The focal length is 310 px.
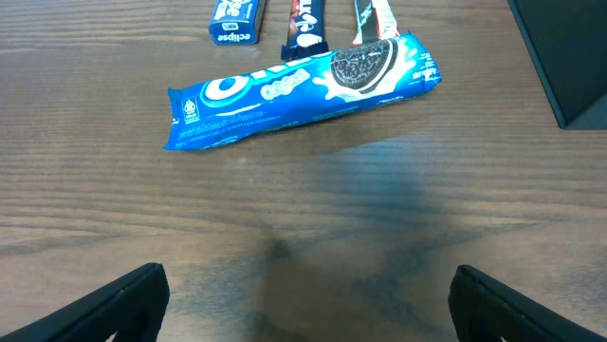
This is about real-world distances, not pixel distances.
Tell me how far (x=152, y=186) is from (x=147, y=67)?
119 mm

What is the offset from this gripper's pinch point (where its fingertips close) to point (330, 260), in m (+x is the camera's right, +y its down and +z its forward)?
(0.015, 0.018, 0.083)

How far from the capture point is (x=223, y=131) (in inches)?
7.78

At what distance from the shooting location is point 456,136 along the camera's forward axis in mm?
212

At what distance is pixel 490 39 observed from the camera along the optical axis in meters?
0.253

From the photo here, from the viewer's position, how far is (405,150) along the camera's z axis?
209 mm

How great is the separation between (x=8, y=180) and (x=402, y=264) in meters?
0.279

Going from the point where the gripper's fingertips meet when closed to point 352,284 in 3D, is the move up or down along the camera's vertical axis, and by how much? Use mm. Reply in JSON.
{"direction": "down", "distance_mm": 29}

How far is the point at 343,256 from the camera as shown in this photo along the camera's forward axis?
179 millimetres

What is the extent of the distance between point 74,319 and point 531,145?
24.8 centimetres

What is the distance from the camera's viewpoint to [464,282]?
8.7 cm

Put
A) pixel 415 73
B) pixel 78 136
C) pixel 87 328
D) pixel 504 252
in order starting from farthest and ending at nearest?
pixel 78 136 > pixel 415 73 > pixel 504 252 > pixel 87 328

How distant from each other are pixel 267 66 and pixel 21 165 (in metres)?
0.201

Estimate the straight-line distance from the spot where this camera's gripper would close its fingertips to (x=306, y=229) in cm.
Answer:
9.3

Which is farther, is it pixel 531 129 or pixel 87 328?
pixel 531 129

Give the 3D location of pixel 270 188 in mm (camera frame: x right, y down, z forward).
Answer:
(-23, 11, 203)

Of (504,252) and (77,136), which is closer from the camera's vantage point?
(504,252)

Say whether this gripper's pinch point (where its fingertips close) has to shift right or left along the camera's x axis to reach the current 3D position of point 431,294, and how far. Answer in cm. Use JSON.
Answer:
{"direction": "right", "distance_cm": 6.9}

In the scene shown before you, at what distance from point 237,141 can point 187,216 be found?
0.205 feet

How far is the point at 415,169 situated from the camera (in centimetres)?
20.2

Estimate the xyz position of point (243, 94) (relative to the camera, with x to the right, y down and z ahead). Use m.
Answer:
(-0.039, -0.048, 0.192)

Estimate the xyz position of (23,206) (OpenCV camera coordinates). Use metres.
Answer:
(-0.195, 0.024, 0.210)

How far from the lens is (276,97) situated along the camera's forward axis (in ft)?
0.628

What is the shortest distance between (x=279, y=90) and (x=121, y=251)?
14.0 cm

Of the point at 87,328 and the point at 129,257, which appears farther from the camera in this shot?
the point at 129,257

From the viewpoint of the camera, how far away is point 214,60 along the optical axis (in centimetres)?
26.4

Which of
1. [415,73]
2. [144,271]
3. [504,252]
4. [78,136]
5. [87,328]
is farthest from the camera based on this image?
[78,136]
